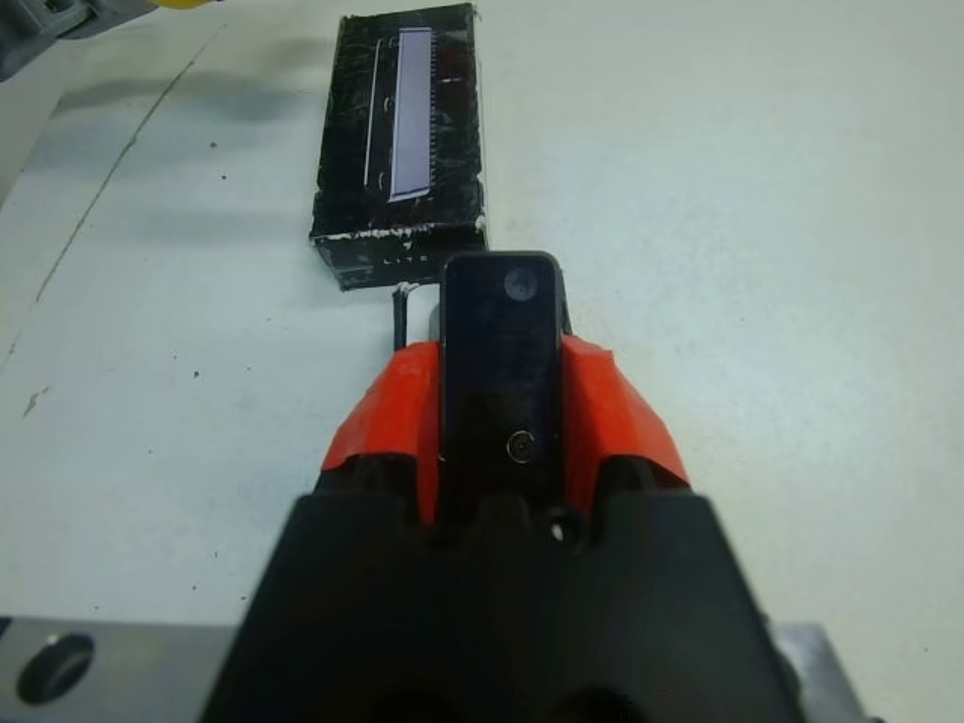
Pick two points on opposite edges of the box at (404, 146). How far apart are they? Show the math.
True size ≈ 5.3 cm
Endpoints: (321, 150), (479, 143)
Apparent size = √((479 − 321)² + (150 − 143)²) = 158 px
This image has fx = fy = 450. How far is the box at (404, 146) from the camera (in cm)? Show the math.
Distance = focal length × true size / apparent size = 450 × 5.3 / 158 = 15.1 cm
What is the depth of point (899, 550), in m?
0.113
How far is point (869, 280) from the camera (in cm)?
14.3
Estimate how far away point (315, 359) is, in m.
0.147
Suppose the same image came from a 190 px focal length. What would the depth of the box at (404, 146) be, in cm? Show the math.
Distance = focal length × true size / apparent size = 190 × 5.3 / 158 = 6.4 cm
